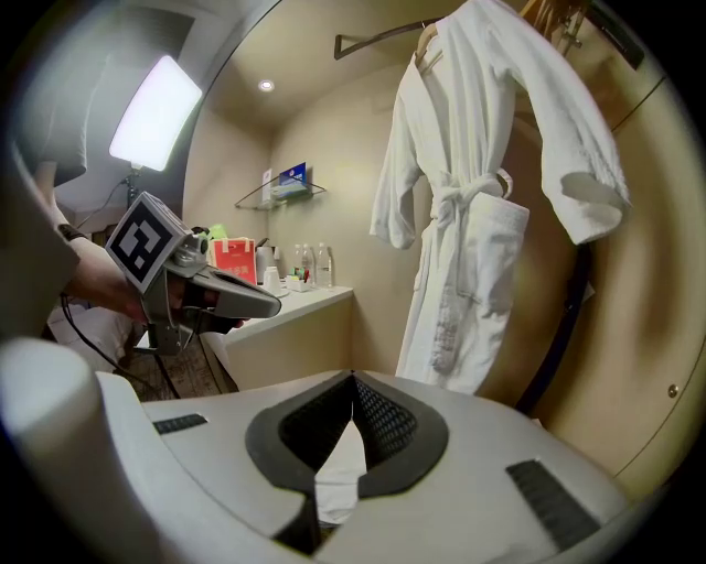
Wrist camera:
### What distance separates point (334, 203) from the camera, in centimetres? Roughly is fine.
75 centimetres

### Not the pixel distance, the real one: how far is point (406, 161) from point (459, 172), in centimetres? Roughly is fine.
22 centimetres

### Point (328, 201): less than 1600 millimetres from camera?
yes

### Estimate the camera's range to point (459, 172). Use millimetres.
236 millimetres

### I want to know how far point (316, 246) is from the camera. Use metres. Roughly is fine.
0.86 metres

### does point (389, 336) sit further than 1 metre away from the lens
no

